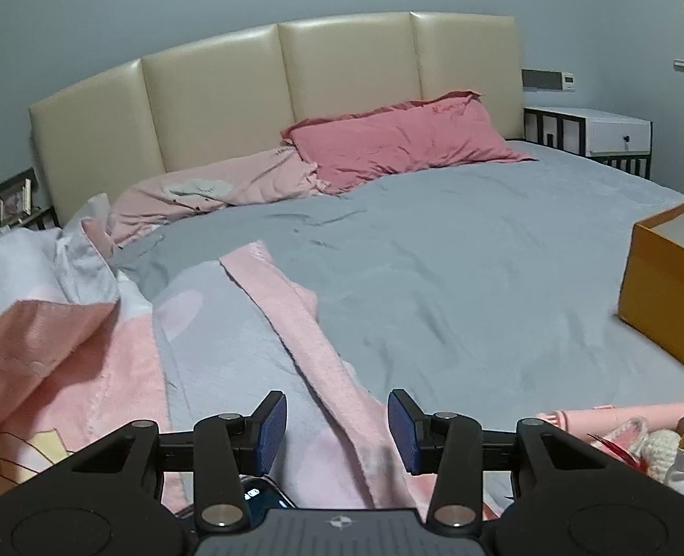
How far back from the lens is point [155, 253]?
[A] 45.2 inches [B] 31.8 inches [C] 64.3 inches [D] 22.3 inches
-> [B] 31.8 inches
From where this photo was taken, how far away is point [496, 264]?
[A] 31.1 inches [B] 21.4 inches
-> [B] 21.4 inches
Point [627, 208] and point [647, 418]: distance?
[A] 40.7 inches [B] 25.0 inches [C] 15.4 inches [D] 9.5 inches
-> [B] 25.0 inches
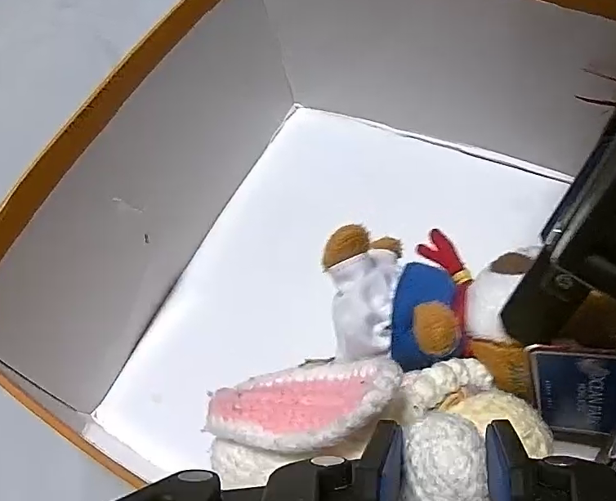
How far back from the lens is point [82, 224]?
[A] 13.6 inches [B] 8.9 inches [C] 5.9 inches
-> [B] 8.9 inches
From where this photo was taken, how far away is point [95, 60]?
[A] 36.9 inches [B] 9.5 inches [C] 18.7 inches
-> [C] 18.7 inches
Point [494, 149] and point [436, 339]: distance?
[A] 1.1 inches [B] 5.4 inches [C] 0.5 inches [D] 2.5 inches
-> [B] 5.4 inches
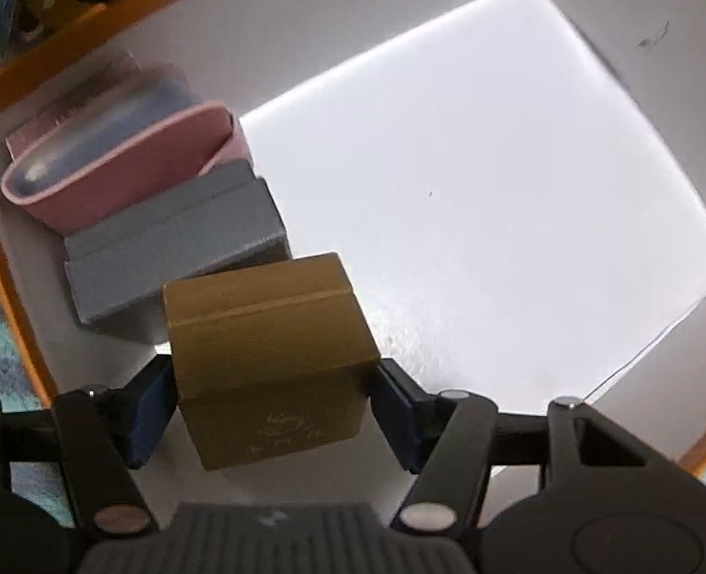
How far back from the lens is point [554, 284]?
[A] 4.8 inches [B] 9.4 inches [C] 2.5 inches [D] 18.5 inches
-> [B] 9.4 inches
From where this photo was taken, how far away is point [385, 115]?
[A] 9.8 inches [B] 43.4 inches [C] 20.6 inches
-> [A] 9.8 inches
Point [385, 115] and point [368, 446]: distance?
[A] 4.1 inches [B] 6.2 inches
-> [B] 6.2 inches
